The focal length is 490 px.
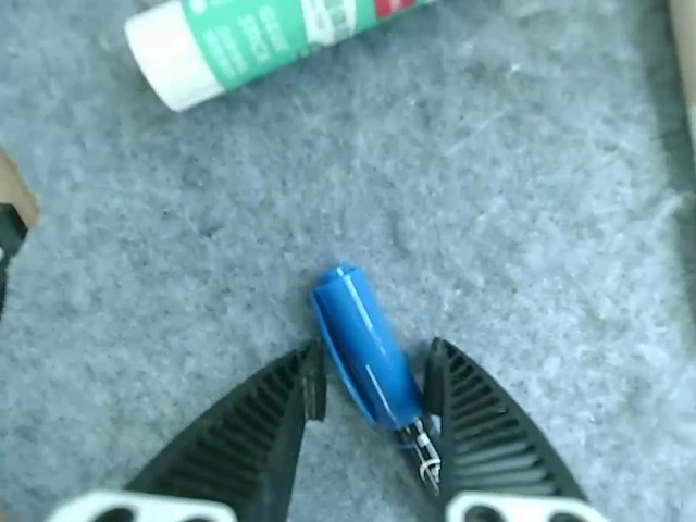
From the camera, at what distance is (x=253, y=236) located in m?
0.119

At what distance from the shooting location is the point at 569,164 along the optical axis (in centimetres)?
11.7

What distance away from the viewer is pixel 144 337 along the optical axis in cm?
12.2

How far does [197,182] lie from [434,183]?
5.6cm

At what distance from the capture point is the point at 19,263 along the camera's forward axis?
0.118m

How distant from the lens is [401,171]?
0.382 ft

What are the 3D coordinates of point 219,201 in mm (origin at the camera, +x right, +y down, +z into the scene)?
(-34, -14, 117)

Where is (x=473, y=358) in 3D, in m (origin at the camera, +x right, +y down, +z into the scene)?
(0.028, 0.024, 0.123)

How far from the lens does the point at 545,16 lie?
11.2cm

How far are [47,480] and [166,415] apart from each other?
0.120ft

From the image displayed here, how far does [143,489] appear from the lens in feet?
0.260

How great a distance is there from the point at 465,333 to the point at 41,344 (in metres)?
0.105

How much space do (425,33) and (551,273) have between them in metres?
0.064

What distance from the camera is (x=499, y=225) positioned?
0.118 metres

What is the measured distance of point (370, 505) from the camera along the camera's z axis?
129 millimetres

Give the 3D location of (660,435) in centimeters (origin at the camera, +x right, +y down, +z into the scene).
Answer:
(7.6, 4.4, 12.5)

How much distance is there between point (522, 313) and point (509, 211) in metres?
0.025

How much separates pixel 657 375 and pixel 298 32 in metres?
0.117
